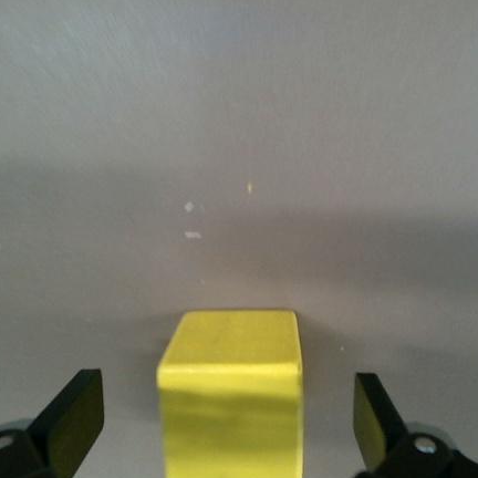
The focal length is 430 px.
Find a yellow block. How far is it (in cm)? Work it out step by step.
Location: (229, 372)
Edges: (159, 399), (302, 399)
Span in pixels = 302 - 159 = 143 px
Real span ≈ 4.7 cm
Distance from the camera = focal length · real span / span in pixels = 430 · 4.7 / 143 = 14.1 cm
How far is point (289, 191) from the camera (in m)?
0.179
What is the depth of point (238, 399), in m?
0.138
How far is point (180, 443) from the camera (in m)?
0.142
